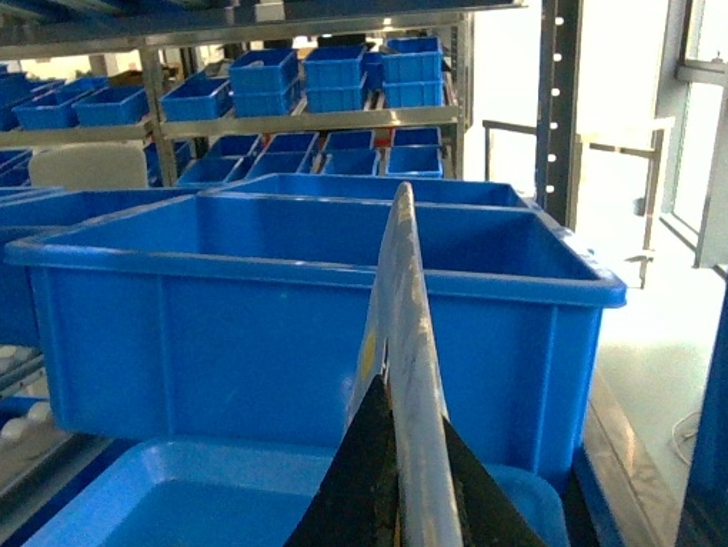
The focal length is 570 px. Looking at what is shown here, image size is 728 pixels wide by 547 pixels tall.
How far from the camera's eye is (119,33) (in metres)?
0.957

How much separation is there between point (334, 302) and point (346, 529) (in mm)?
353

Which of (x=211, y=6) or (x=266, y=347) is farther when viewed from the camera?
(x=211, y=6)

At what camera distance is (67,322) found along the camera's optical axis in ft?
1.480

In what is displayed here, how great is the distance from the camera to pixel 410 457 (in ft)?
0.254

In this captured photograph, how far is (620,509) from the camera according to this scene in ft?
1.273

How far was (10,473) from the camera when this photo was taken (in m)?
0.462

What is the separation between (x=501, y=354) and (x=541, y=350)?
0.028 metres

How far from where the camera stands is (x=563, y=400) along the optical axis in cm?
42.0

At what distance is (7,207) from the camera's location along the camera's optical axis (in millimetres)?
938

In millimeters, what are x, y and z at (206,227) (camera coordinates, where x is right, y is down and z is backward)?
(-217, -63, -777)

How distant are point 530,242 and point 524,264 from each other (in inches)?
1.23

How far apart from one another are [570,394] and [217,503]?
0.271 meters

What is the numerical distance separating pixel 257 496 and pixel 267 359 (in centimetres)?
10.4

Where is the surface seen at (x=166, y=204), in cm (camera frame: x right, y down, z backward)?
(-24.5, -8.6, -69.8)

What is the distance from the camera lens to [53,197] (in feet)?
3.430

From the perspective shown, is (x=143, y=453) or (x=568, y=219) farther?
(x=568, y=219)

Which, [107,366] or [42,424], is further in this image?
[42,424]

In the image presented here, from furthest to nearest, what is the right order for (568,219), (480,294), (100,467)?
(568,219) > (100,467) > (480,294)

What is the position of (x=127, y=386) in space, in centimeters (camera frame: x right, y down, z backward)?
(-19.0, 9.1, -45.4)

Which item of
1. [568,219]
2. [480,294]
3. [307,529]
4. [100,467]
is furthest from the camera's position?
[568,219]

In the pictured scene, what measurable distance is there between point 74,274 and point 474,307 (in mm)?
310

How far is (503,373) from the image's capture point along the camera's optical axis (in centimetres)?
41.5
